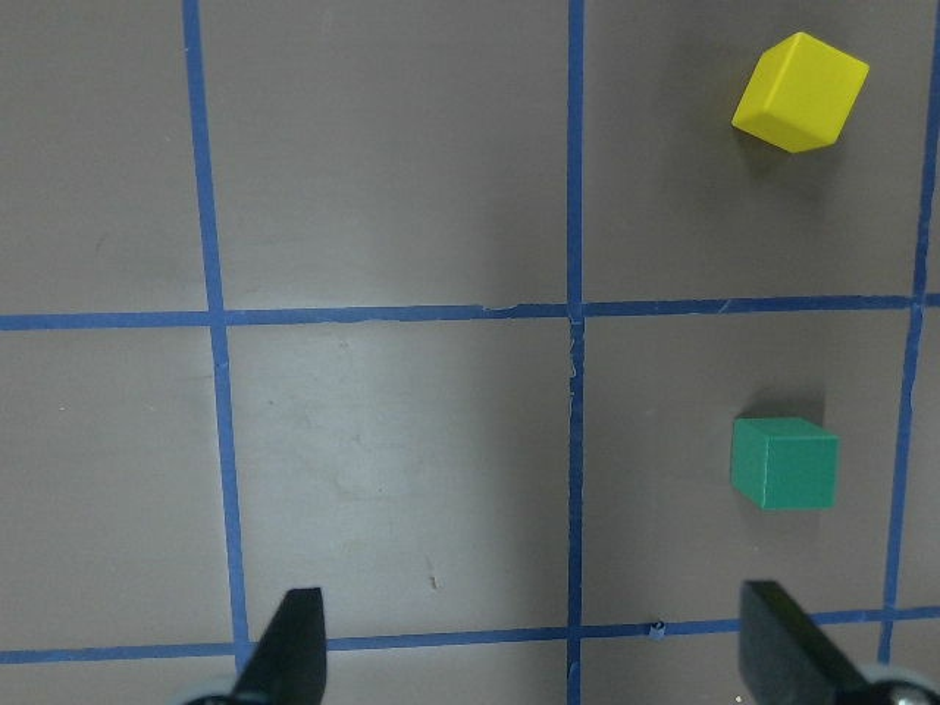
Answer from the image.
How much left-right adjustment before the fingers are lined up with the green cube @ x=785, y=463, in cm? Right: 18.8 cm.
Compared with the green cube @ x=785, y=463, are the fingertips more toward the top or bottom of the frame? Bottom.
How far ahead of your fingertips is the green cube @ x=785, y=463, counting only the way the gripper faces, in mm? 275 mm.
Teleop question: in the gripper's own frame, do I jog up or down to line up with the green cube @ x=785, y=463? Down.
